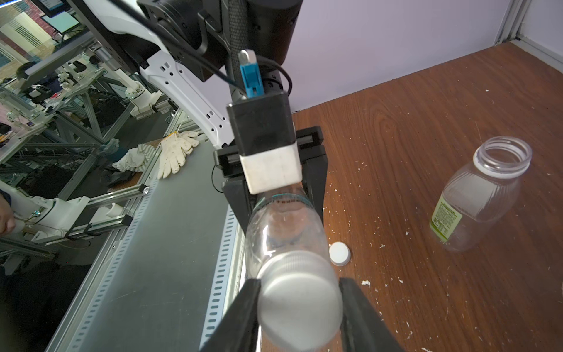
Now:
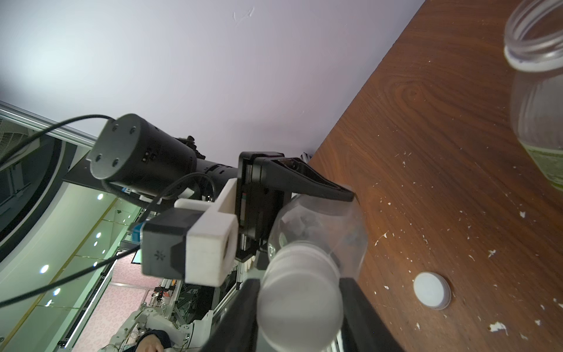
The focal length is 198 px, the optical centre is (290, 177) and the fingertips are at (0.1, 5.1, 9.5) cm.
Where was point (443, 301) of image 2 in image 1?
[344, 262]
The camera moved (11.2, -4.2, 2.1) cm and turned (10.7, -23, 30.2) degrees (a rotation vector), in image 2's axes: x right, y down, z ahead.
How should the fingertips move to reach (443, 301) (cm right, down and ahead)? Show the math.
Match in image 1: (344, 262)
Lens distortion: small, but non-square pixels can throw off triangulation
Estimated depth ≈ 23.6 cm
Right of the camera ≈ 18.3 cm
Down from the camera ≈ 13.9 cm
Offset = (right, down, depth) - fingertips = (18.3, 13.9, 23.6) - (0.1, 5.1, 9.5) = (18.2, 8.8, 14.1) cm
Between the fingers? no
